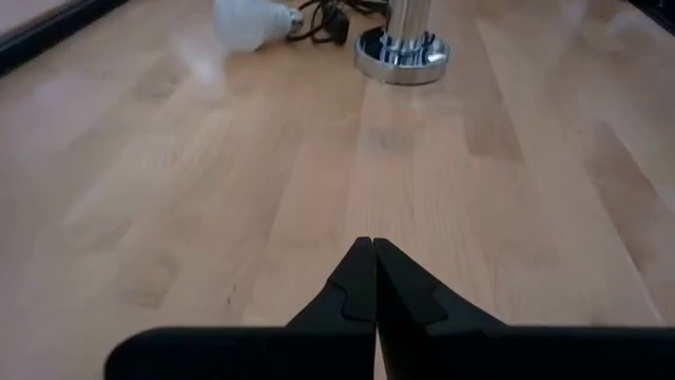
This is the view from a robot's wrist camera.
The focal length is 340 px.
The 3D distance between the surface at (x=140, y=287) and the surface at (x=494, y=269) comes to 20.3 centimeters.
Comparing how far the surface at (x=140, y=287) and the surface at (x=112, y=206) are from the camera, the farther is the surface at (x=112, y=206).
Judging by eye, the surface at (x=295, y=311) is 18.1 centimeters from the camera.
Taking depth into account, the surface at (x=262, y=278) and the surface at (x=295, y=311) are 2.8 centimeters apart.
